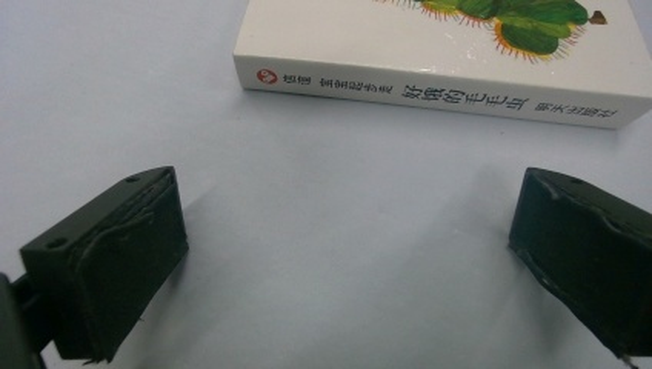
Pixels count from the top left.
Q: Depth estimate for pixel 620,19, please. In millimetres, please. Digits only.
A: 110
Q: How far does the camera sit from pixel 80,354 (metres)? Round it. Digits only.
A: 0.06
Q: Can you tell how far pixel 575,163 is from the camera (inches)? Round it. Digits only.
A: 4
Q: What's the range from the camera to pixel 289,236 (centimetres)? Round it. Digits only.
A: 10
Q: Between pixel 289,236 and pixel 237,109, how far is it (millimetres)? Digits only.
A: 48
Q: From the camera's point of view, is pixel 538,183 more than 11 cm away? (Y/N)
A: N
